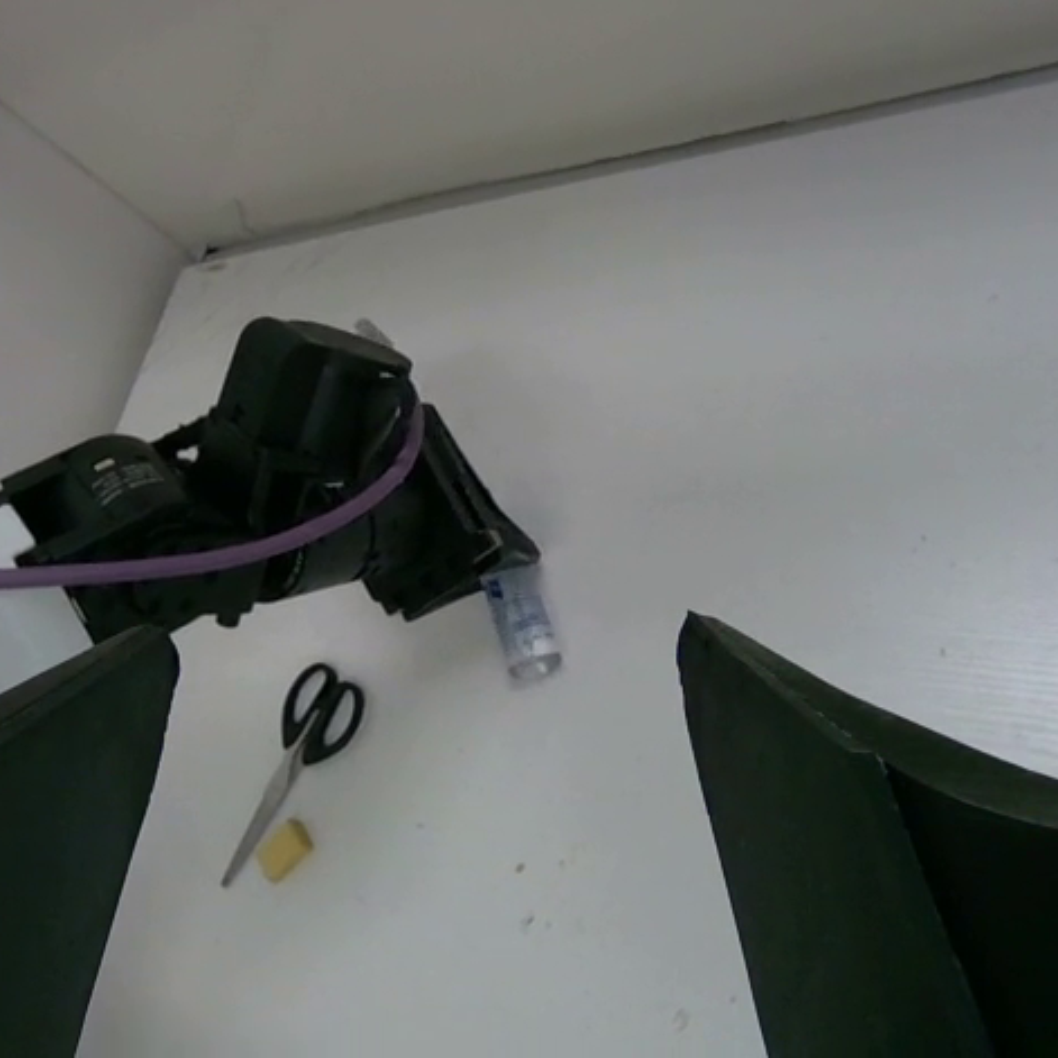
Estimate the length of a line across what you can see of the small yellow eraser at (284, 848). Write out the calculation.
Physical size ≈ 3.6 cm
Edges: (264, 868), (304, 829)
Size in pixels = √((304 - 264)² + (868 - 829)²) = 56 px
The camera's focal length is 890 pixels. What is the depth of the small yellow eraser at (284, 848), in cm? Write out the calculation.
Distance from the camera = focal length · physical size / size in pixels = 890 · 3.6 / 56 = 57.2 cm
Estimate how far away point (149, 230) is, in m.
0.941
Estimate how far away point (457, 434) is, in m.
0.631
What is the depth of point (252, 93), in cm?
71.6
